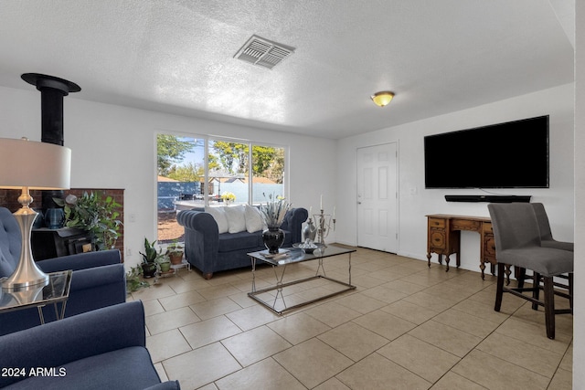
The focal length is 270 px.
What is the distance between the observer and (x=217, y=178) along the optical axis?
4520 millimetres

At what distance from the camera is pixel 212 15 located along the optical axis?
1779 mm

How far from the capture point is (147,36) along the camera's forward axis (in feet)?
6.58

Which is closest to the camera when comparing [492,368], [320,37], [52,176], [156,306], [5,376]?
[5,376]

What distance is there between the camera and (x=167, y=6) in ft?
5.57

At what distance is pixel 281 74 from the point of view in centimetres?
265

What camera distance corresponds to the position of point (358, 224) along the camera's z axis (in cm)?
552

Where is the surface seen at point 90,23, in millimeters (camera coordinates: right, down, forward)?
(-1386, -1181, 1854)

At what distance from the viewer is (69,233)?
2.56 meters

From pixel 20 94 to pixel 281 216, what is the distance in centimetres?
324

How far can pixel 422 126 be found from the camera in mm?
4340

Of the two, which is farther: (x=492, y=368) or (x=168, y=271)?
(x=168, y=271)

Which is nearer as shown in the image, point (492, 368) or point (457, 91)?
point (492, 368)

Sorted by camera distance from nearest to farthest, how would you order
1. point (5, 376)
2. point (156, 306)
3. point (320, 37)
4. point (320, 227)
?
point (5, 376), point (320, 37), point (156, 306), point (320, 227)

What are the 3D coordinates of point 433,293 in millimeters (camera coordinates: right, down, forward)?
(1531, 1070, 2924)

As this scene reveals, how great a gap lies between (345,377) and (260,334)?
0.74 m

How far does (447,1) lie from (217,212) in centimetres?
349

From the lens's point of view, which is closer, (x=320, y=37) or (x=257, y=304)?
(x=320, y=37)

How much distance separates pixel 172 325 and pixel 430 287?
2.73 m

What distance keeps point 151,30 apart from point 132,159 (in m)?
2.26

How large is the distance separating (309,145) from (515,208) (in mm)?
3725

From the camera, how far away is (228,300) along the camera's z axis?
108 inches

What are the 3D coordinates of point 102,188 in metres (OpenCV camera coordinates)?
(-2.46, -0.08, 3.50)
